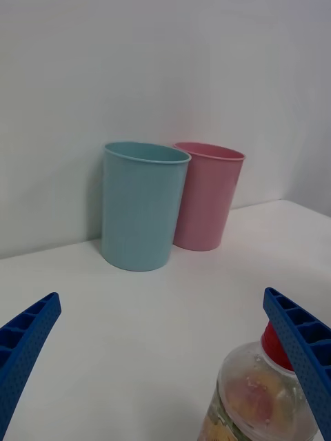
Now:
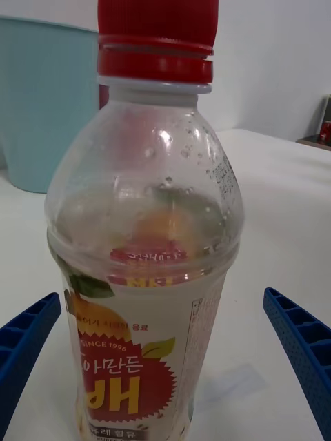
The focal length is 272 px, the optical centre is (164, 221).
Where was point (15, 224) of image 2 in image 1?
[114, 302]
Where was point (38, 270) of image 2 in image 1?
[138, 351]
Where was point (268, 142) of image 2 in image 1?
[313, 220]
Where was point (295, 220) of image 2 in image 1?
out of view
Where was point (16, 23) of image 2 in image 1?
[140, 164]
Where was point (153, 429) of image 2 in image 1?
out of view
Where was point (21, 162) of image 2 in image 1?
[117, 246]
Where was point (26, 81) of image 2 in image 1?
[136, 197]
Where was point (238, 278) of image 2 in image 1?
hidden
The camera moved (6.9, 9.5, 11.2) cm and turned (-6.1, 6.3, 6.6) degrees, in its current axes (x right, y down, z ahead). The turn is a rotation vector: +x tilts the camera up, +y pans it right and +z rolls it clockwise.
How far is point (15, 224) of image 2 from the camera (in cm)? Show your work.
Match in image 1: (114, 302)
Lens distortion: small
With the camera's turn undone = (114, 302) rotated by (6.1, -6.3, -6.6) degrees = (92, 280)
Disparity in x = 92 - 15 = 77 px
Pixels from centre = 92 - 164 = -72 px
Depth = (focal length × move right - pixels from centre × move ahead) / disparity = (272 × 6.9 - (-72) × 11.2) / 77 = (1876.8 - (-806.4)) / 77 = 2683.2 / 77 = 34.8 cm
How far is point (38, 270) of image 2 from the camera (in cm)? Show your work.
Match in image 1: (138, 351)
Lens distortion: small
With the camera's turn undone = (138, 351) rotated by (6.1, -6.3, -6.6) degrees = (122, 322)
Disparity in x = 122 - 38 = 84 px
Pixels from centre = 122 - 164 = -42 px
Depth = (focal length × move right - pixels from centre × move ahead) / disparity = (272 × 6.9 - (-42) × 11.2) / 84 = (1876.8 - (-470.4)) / 84 = 2347.2 / 84 = 27.9 cm
